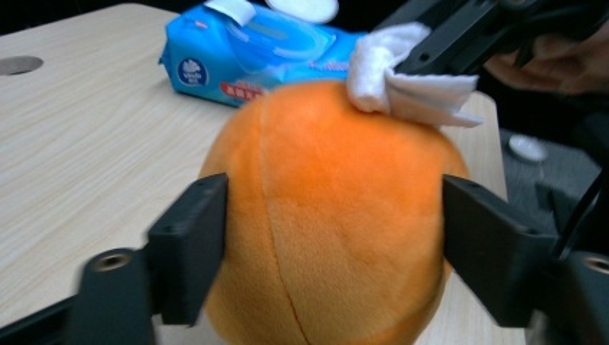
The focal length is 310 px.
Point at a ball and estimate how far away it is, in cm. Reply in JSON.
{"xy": [323, 232], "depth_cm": 7.8}
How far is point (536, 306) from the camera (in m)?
0.067
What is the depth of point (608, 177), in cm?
27.3
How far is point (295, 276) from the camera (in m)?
0.078
